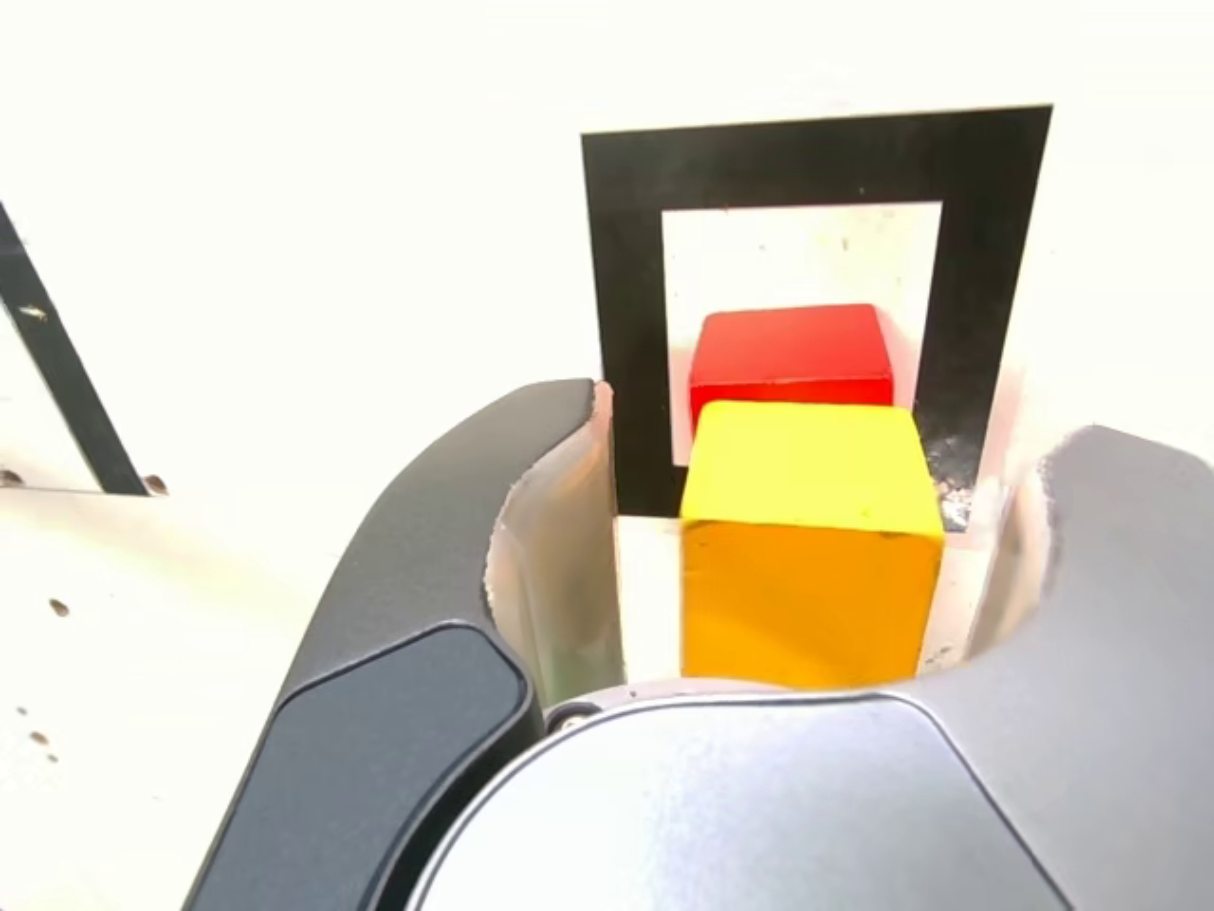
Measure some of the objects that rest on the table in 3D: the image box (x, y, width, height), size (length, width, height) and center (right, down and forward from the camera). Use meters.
1. red block: [690, 304, 203, 129], [0.038, 0.008, 0.040], [0.040, -0.024, 0.164] m

